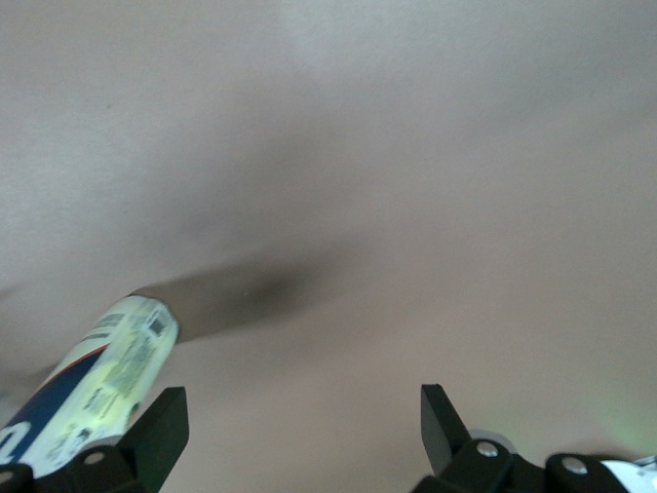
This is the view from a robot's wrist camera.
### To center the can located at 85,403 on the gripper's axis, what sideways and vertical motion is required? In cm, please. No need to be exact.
16 cm to the left, 6 cm down

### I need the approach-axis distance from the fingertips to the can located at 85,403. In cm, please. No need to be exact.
11 cm

